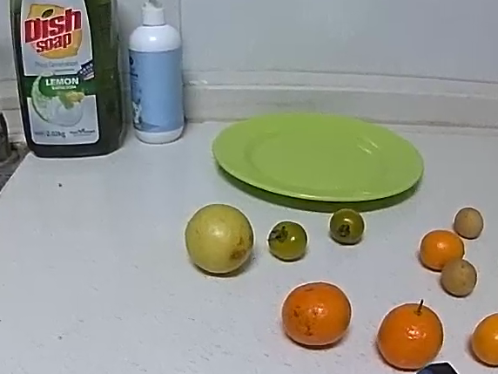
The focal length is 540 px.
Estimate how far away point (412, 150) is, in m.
0.542
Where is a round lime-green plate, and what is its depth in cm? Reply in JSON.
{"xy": [326, 159], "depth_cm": 55.7}
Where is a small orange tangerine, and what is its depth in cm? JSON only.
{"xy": [408, 336], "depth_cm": 28.6}
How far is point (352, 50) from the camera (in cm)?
64.2
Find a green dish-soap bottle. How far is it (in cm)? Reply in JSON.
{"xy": [64, 24], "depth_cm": 51.2}
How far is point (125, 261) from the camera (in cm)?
41.1
